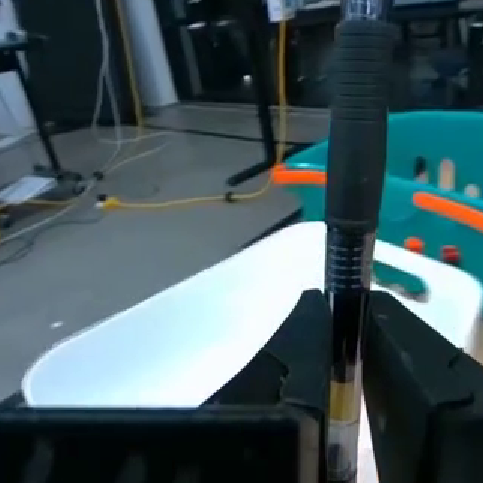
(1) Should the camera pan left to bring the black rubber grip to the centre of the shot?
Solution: No.
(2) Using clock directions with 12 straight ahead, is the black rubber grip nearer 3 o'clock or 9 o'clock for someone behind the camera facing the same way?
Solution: 3 o'clock.
